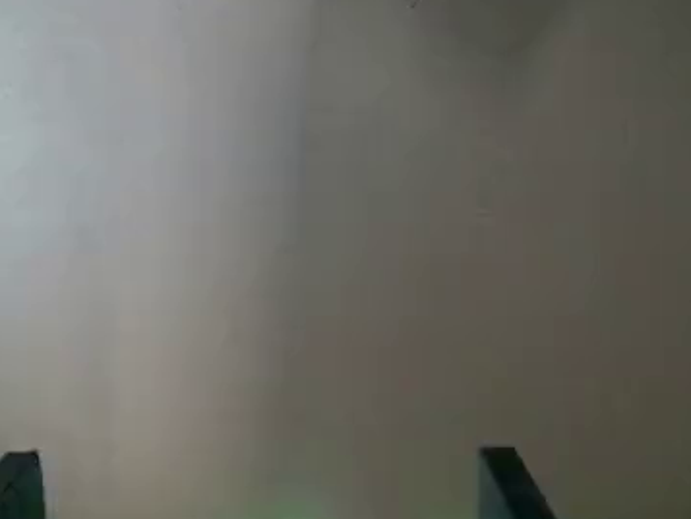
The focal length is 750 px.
Of pixel (484, 93) and pixel (208, 456), the camera is closer to pixel (484, 93).
Pixel (490, 126) sits 0.60 metres from the camera.
Relative to the camera, pixel (300, 326) sits at a depth of 0.68 metres.
Pixel (31, 343) is at a depth of 0.71 metres.
The z-distance from the camera to pixel (138, 277) is 0.67 metres.
